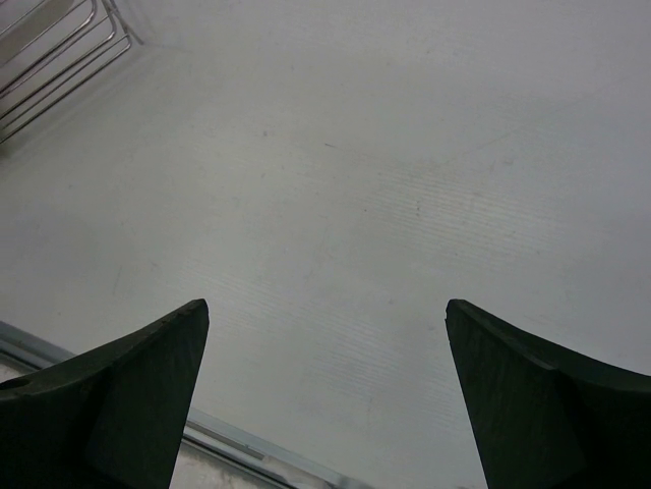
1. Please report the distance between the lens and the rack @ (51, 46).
41.9 cm.
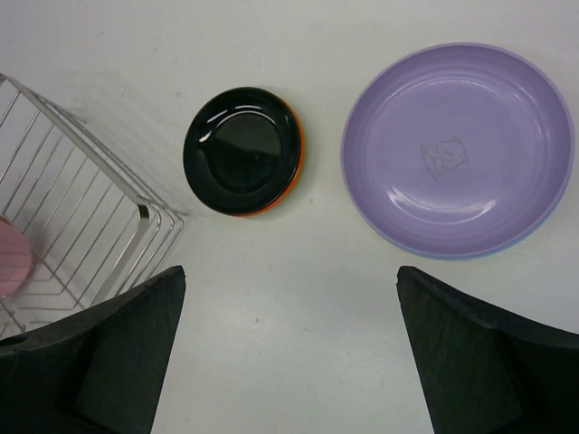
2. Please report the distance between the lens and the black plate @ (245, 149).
42.3 cm.
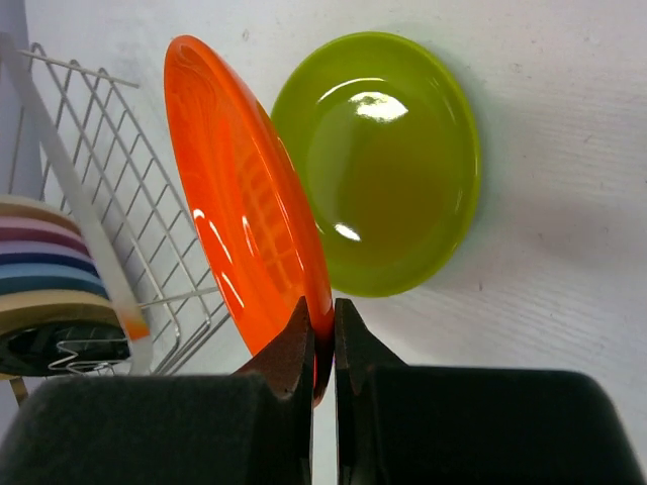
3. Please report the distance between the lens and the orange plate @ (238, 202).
20.1 cm.
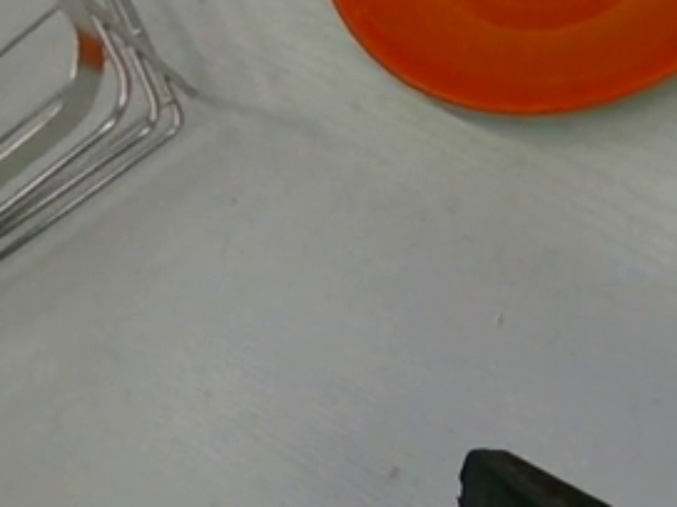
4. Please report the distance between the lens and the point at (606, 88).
30.9 cm.
